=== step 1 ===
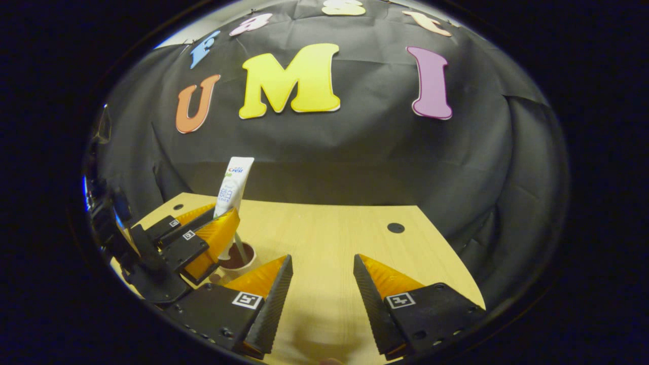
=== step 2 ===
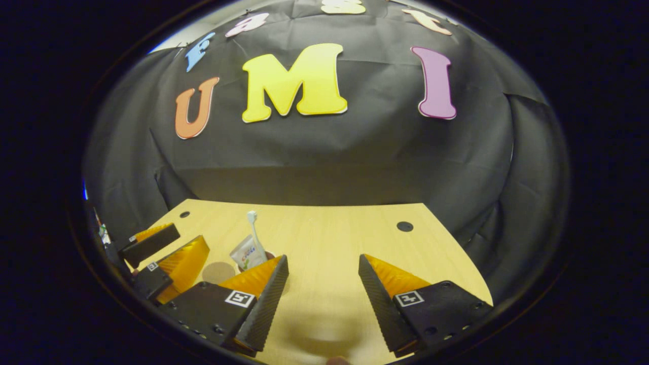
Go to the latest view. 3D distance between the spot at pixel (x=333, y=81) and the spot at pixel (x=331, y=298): 59.9 cm
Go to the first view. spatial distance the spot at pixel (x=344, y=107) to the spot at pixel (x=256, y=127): 28.7 cm
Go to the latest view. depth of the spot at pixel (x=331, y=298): 23.8 cm
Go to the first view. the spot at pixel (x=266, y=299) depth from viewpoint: 7.0 cm
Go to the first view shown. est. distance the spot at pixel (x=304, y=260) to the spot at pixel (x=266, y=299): 27.1 cm
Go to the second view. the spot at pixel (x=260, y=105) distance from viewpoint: 43.1 cm
